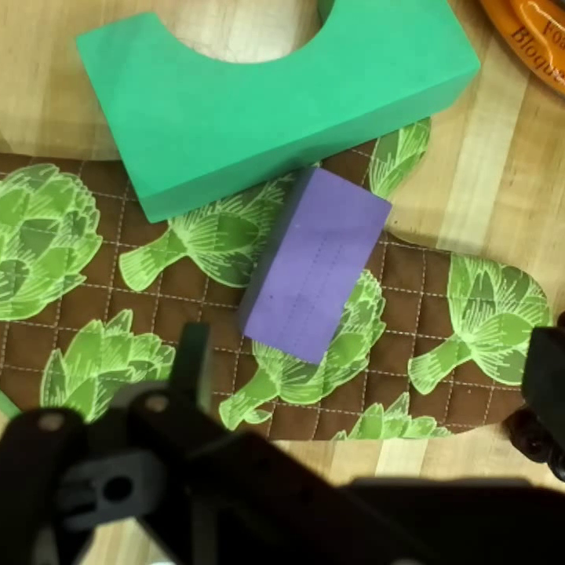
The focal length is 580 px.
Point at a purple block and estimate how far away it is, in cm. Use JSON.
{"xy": [332, 220], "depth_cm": 24.0}
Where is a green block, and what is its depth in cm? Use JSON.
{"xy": [220, 124], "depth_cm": 23.4}
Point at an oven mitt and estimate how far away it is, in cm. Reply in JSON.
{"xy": [56, 287], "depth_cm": 26.5}
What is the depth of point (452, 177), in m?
0.309
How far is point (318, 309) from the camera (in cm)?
24.5
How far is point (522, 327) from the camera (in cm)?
28.8
